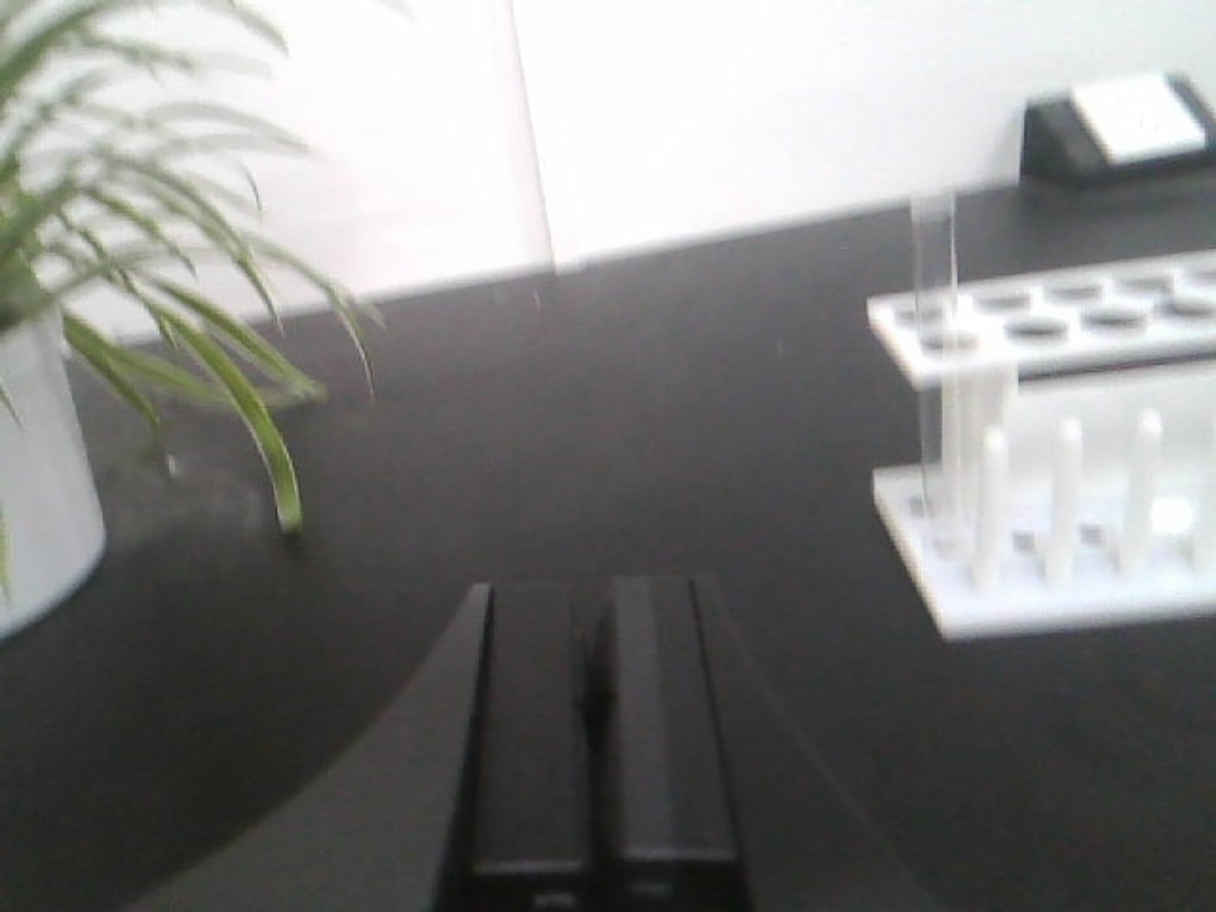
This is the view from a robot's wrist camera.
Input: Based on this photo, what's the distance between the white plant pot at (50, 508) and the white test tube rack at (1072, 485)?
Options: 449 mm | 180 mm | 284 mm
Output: 449 mm
